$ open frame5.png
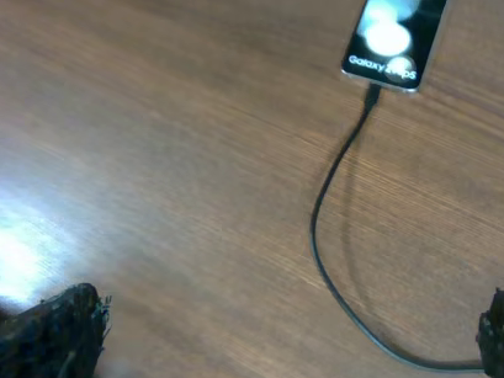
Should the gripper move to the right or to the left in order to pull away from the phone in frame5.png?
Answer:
left
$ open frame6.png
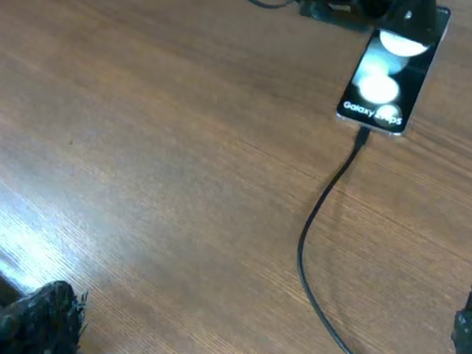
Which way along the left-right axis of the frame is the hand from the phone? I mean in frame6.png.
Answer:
left
